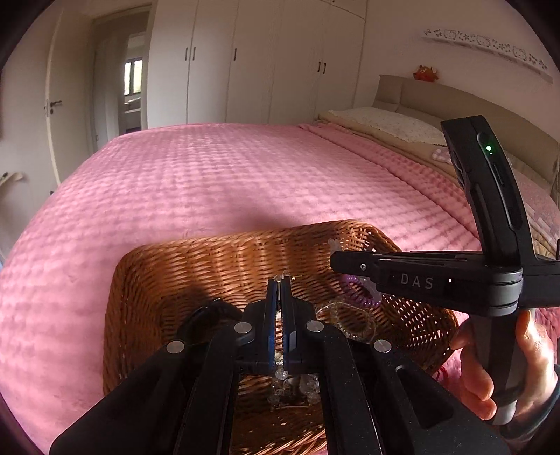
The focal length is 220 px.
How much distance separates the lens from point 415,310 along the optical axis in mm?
183

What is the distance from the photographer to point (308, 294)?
0.228m

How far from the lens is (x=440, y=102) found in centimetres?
97.6

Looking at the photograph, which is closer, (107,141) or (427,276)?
(427,276)

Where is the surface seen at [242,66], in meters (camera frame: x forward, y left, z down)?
(1.445, 0.330, -1.435)

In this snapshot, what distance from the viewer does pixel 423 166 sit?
28.47 inches

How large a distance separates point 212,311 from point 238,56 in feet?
6.577

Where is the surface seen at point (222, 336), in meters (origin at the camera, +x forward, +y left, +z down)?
(0.073, 0.022, 0.040)

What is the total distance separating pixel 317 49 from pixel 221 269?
229.2 centimetres

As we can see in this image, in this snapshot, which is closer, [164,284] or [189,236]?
[164,284]

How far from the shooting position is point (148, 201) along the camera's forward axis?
13.56 inches

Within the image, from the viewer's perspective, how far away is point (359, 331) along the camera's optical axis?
18.2cm

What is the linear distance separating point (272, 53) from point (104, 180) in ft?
6.058

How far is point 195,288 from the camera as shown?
203mm

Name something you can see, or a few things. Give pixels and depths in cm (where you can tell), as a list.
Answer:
- headboard (433, 98): 102.2 cm
- small clear-stone earring (284, 277)
- pink bedspread (210, 181): 43.2 cm
- clear beaded bracelet (349, 322)
- purple coil hair tie (353, 292)
- brown wicker basket (224, 252): 20.6 cm

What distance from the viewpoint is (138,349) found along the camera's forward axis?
11.9 centimetres

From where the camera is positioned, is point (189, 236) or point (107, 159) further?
point (107, 159)

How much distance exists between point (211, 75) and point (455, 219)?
75.76 inches
